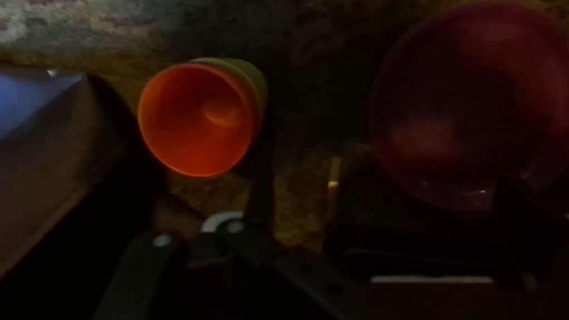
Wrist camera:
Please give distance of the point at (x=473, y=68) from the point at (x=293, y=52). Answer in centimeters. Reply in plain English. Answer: Estimated: 16.1 cm.
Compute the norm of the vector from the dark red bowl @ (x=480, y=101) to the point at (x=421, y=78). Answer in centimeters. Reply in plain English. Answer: The distance is about 5.8 cm.
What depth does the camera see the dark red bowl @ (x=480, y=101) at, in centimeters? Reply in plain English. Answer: Its depth is about 35.9 cm.
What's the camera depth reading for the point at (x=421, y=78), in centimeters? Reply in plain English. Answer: The camera is 35.8 cm from the point at (x=421, y=78).
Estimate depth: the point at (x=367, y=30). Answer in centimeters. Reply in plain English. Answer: It's about 35.5 cm away.
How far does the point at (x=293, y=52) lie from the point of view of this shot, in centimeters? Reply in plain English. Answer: Maybe 37.0 cm.
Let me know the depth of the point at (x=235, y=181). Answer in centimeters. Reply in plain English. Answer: 42.0 cm, roughly.
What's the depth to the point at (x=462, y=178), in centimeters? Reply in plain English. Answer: Approximately 38.5 cm.
